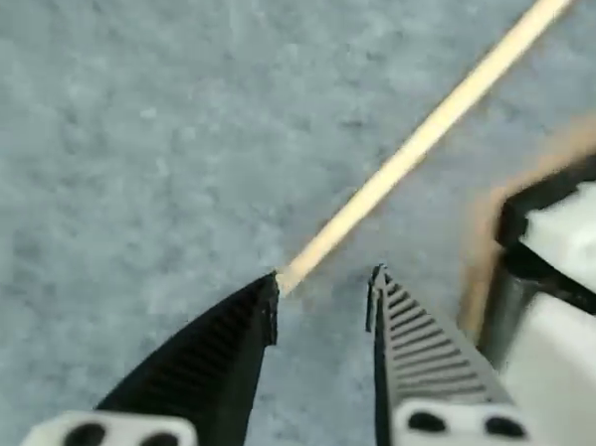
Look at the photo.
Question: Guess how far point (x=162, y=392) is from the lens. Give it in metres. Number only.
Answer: 0.086

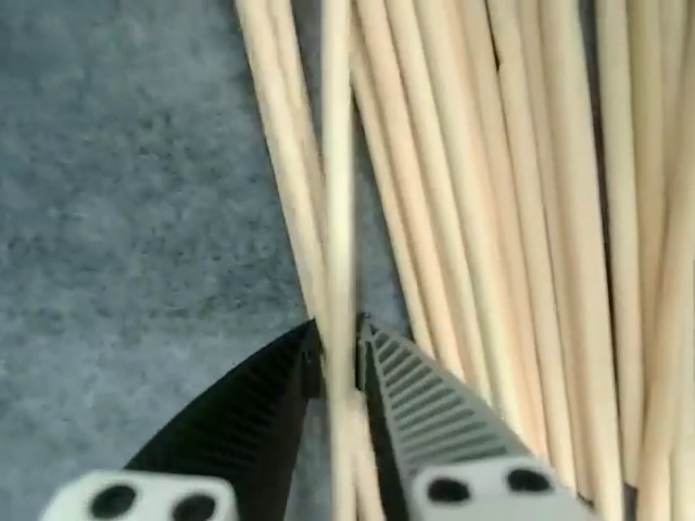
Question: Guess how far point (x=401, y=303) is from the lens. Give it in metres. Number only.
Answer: 0.119

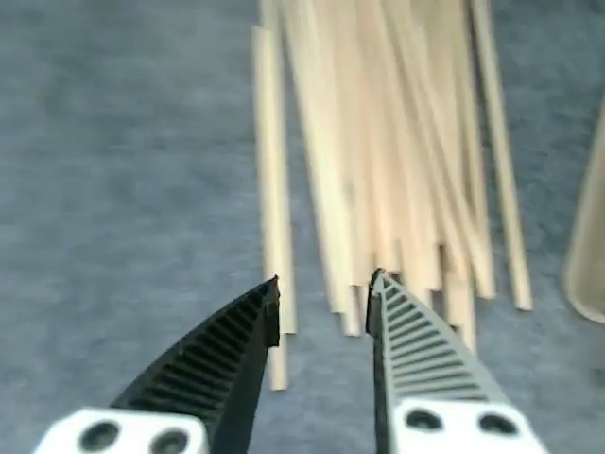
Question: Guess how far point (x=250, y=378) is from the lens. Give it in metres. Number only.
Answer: 0.105

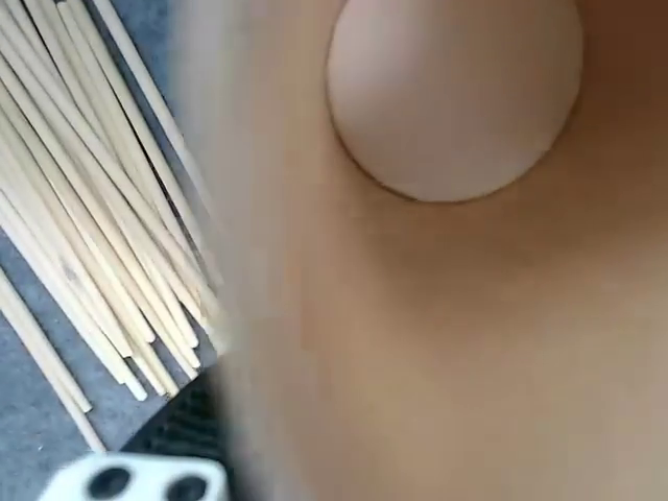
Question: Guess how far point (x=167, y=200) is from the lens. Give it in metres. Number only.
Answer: 0.203

